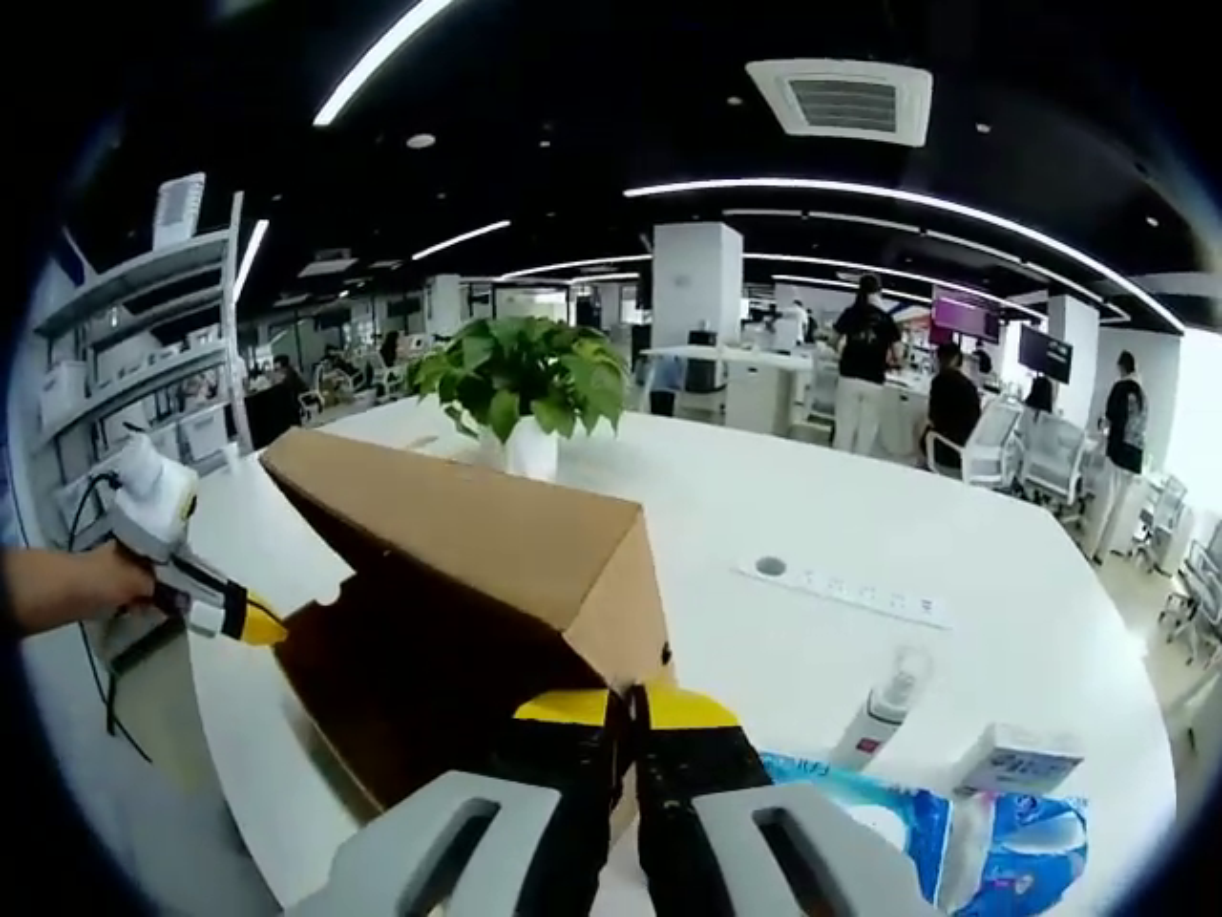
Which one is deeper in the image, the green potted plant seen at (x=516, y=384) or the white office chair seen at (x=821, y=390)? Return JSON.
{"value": "white office chair"}
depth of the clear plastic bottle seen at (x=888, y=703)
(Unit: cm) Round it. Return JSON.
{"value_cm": 18}
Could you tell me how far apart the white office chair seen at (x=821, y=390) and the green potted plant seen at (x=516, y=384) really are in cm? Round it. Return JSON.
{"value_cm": 275}
